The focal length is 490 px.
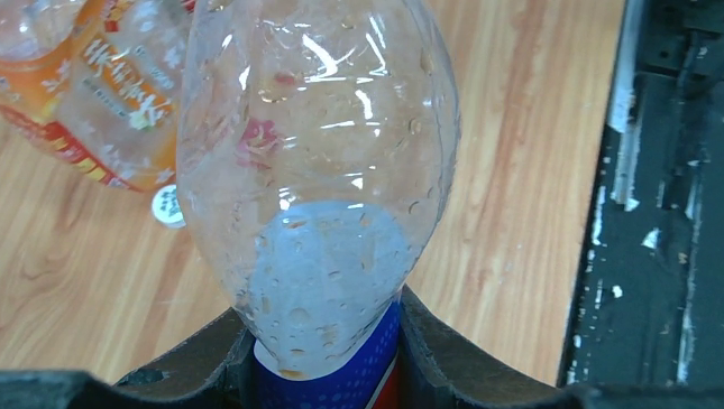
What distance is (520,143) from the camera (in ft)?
1.168

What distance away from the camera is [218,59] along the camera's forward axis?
7.7cm

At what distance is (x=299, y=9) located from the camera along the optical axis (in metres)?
0.073

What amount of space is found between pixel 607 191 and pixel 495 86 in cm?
10.9

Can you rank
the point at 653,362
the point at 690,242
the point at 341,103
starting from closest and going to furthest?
the point at 341,103
the point at 653,362
the point at 690,242

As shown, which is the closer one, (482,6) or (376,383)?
(376,383)

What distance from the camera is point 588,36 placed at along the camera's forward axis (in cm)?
38.2

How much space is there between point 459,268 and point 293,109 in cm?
27.4

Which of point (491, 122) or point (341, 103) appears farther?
point (491, 122)

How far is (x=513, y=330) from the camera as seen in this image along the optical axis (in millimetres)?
316

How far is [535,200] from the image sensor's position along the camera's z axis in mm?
343

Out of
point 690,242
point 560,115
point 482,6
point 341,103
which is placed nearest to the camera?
point 341,103

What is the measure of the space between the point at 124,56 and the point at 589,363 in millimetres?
340

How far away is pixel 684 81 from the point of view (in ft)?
1.190

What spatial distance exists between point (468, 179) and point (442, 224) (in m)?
0.038

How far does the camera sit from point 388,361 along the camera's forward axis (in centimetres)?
9.7

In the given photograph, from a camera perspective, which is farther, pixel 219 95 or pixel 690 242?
pixel 690 242

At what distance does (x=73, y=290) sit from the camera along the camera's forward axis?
331mm

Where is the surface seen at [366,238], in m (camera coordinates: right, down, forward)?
(0.001, 0.005, 0.073)

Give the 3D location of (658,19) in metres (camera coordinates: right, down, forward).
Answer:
(0.223, -0.139, 0.380)

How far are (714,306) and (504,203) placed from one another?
144mm

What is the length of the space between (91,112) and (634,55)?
377mm

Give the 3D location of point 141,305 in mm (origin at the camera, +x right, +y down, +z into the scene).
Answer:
(-153, 70, 327)
